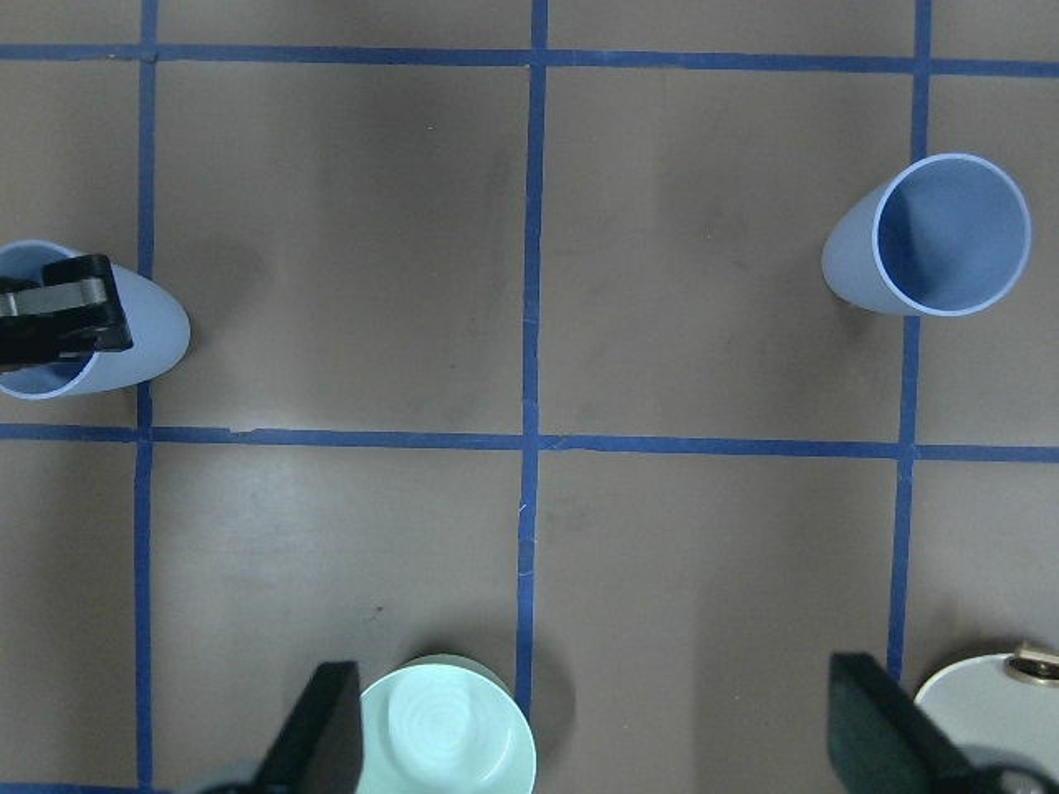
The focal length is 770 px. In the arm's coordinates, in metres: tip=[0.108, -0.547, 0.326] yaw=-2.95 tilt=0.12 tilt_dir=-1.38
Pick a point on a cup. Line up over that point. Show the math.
Cup: at (935, 243)
Spot straight below the gripper: (557, 496)
Error right in the image ≈ 0.223 m
Error up in the image ≈ 0.149 m
Image right, in the arm's axes = (cos(yaw), sin(yaw)) = (cos(-2.95), sin(-2.95)) = (-0.982, -0.190)
Image up, in the arm's axes = (-sin(yaw), cos(yaw)) = (0.190, -0.982)
Move = error right · image right + error up · image up = 0.223 · (-0.982, -0.190) + 0.149 · (0.190, -0.982) = (-0.191, -0.189) m
Goal = tip + move = (0.108, -0.547) + (-0.191, -0.189) = (-0.083, -0.736) m
Distance to move = √((-0.191)² + (-0.189)²) = 0.269 m
Lined up before moving (within 0.02 m)? 0.269 ≥ 0.02, so no
